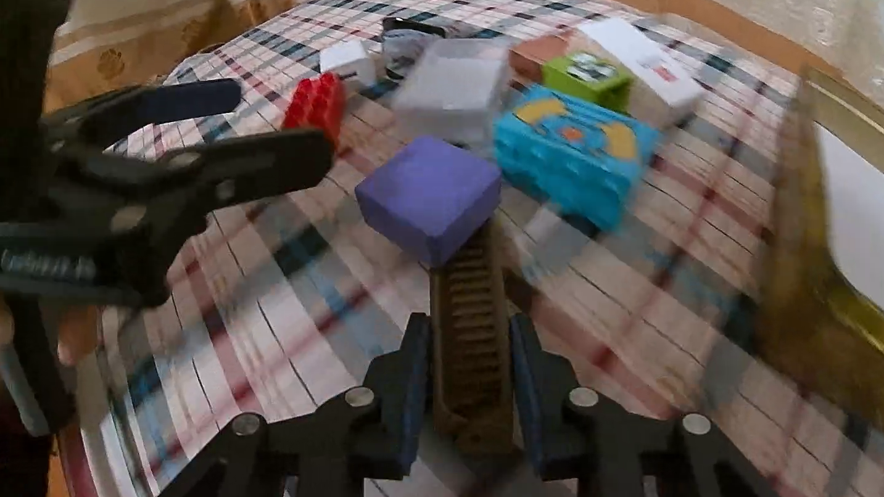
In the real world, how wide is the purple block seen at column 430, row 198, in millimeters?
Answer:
42 millimeters
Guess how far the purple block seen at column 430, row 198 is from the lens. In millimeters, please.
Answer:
124 millimeters
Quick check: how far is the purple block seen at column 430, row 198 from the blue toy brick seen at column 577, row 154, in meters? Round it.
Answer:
0.06 meters
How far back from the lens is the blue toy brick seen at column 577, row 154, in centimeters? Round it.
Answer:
14 centimeters
